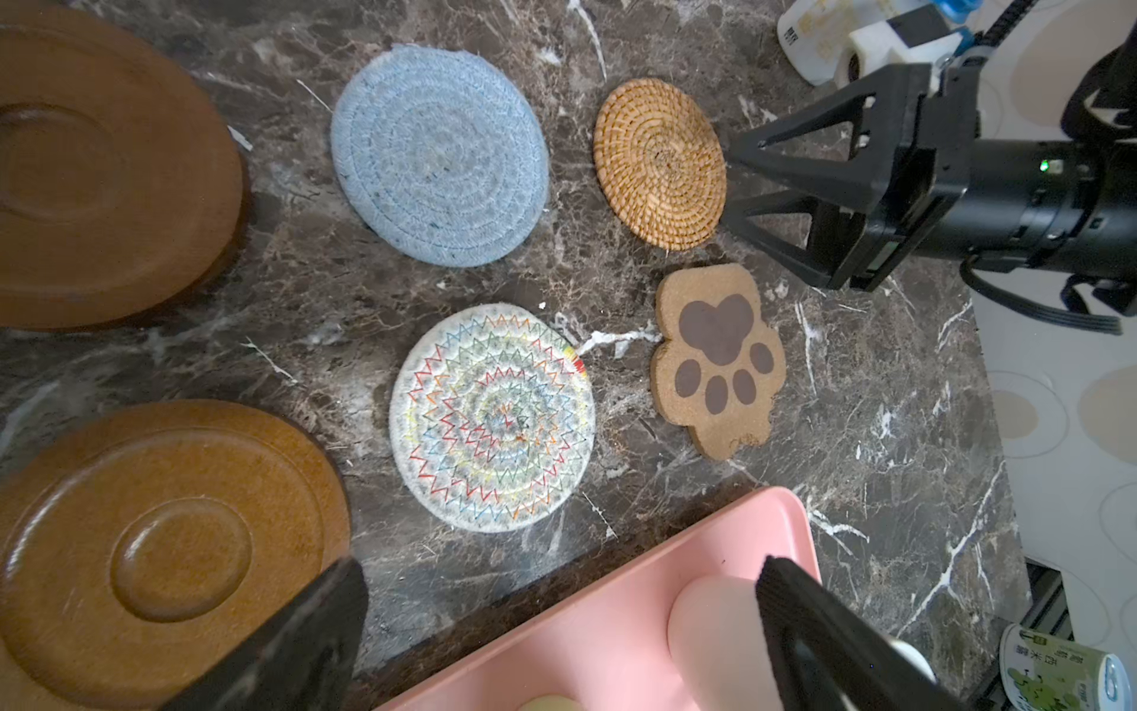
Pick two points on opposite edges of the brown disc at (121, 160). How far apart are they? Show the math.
Real size ≈ 10.1 cm
Endpoints: (121, 30), (121, 319)
Apparent size = 319 - 30 = 289 px
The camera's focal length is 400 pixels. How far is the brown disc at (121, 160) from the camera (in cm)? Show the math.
Distance from the camera = focal length × real size / apparent size = 400 × 10.1 / 289 = 14.0 cm
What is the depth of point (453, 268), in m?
0.204
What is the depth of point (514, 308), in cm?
20.8
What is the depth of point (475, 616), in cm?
19.6
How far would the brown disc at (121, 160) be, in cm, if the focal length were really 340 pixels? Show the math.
Distance from the camera = focal length × real size / apparent size = 340 × 10.1 / 289 = 11.9 cm
